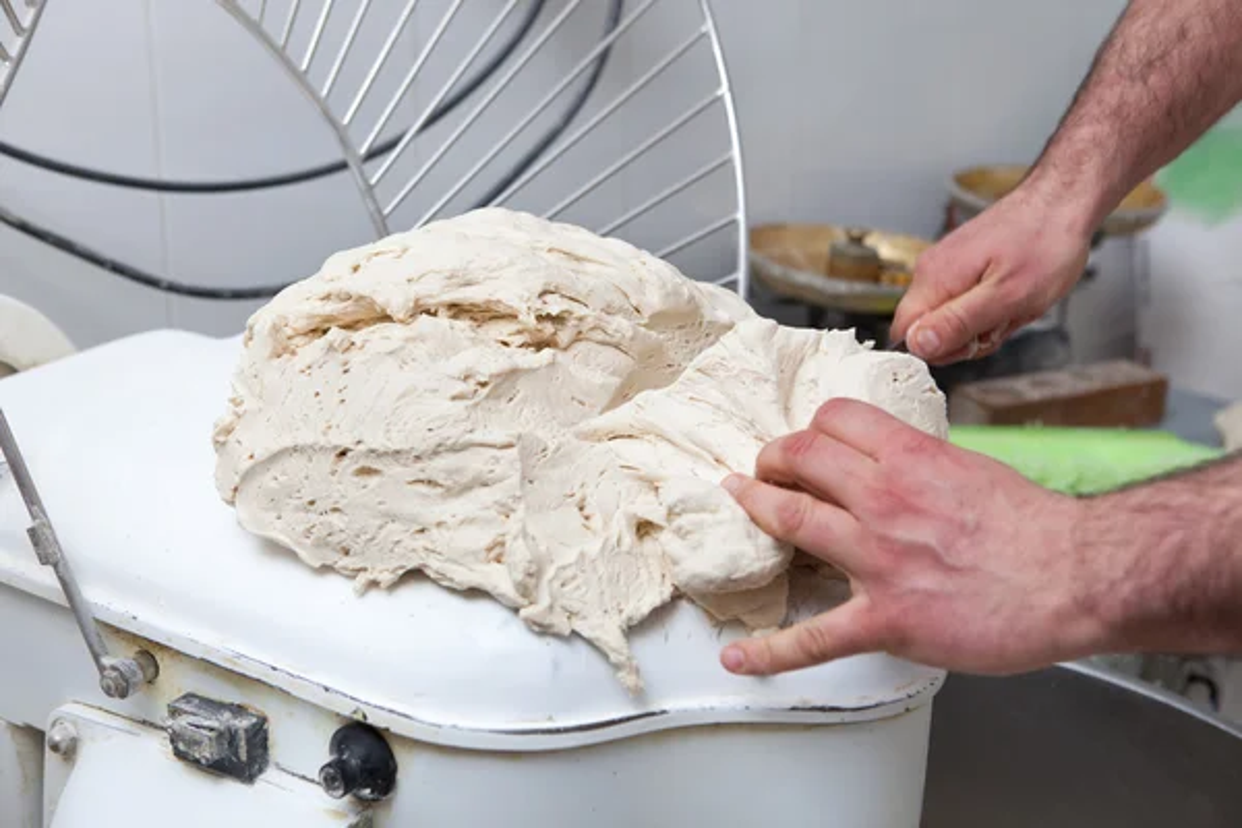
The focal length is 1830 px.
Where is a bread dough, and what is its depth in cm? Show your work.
Pixel: (530, 421)
Edge pixels: (232, 402), (940, 433)
Apparent size = √((940 - 232)² + (433 - 402)²) = 709 px
Actual size ≈ 37.0 cm
Distance = focal length · actual size / apparent size = 1830 · 37.0 / 709 = 95.5 cm
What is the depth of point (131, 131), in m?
1.406
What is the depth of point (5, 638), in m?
1.011
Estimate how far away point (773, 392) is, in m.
0.979
